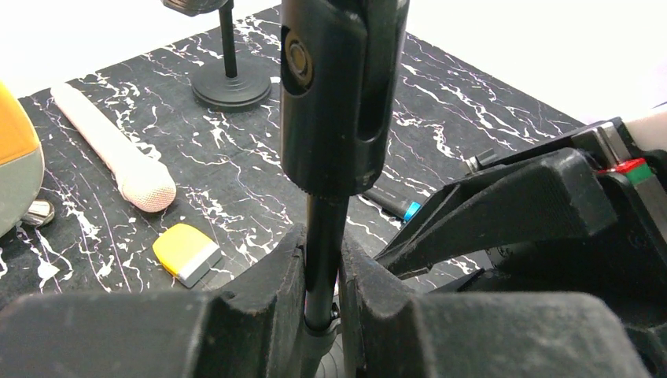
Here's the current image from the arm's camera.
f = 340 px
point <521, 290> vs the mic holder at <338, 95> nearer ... The mic holder at <338, 95>.
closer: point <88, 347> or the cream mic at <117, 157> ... Point <88, 347>.
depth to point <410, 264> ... 14.6 centimeters.
